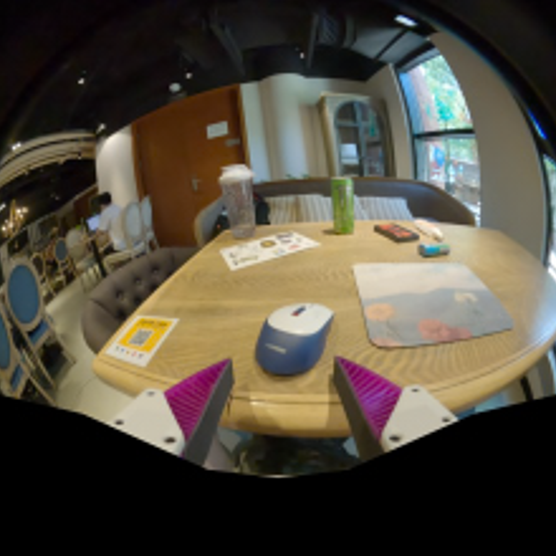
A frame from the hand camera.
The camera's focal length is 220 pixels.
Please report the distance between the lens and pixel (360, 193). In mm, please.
1449 millimeters.

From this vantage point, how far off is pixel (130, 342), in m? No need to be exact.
0.26 meters.

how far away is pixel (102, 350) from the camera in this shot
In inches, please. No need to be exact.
10 inches.

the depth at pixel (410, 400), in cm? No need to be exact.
8 centimeters.

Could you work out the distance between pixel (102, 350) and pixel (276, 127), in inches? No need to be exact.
120 inches.

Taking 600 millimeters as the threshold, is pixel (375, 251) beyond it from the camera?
No.

